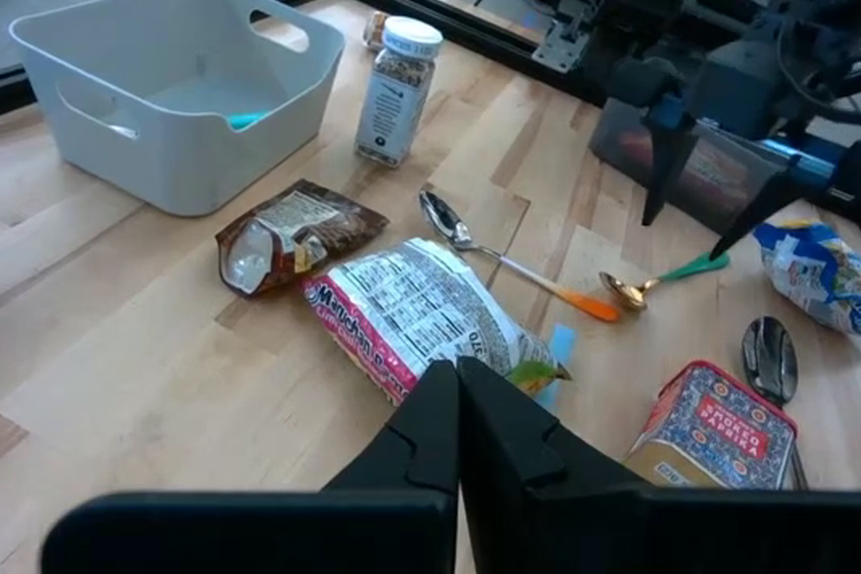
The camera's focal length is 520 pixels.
If this image were spun half a turn, would the gripper appear right of the brown packet located at (308, 226)? Answer in JSON.
Answer: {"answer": "no"}
The snack bag located at (816, 270) would fall on which page of a book spread, left or right, if the image is printed mirrored? Answer in JSON.
Answer: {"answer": "left"}
Moving the snack bag located at (816, 270) away from the photo's centre by pulling: which side is the puller on, right or left? Answer in JSON.
Answer: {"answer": "right"}
